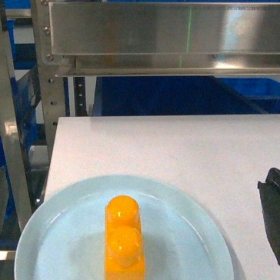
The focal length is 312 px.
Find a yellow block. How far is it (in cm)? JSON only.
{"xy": [124, 247], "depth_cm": 22.7}
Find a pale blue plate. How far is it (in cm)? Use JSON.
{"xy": [62, 247], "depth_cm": 28.7}
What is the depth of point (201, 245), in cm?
28.6
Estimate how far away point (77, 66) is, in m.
0.46
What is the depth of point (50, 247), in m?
0.29
